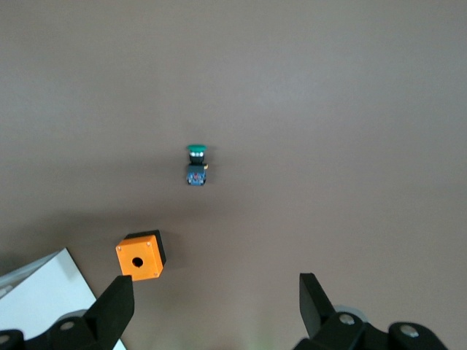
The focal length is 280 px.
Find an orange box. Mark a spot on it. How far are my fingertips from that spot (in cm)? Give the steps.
Where the fingertips would meet: pixel (216, 278), depth ≈ 16.4 cm
Orange box: pixel (140, 251), depth ≈ 55.5 cm
Ahead = object depth - fingertip depth = 55.5 - 16.4 = 39.1 cm
Right of the fingertips ≈ -17.6 cm
Down from the fingertips ≈ 9.0 cm
Straight-line distance = √(ahead² + right² + down²) = √(39.1² + (-17.6)² + 9.0²) = 43.8 cm
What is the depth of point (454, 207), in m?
0.598
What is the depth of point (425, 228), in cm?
60.8
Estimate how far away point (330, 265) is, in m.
0.628
